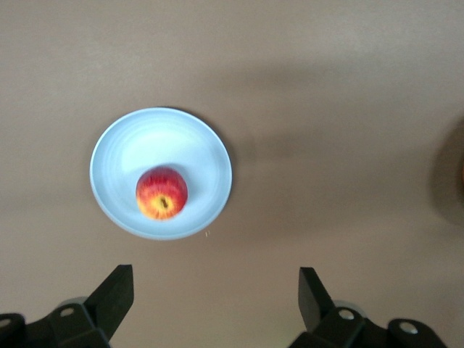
Prompt: Teleop here — fingers closer to the apple or the light blue plate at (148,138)?
Response: The apple

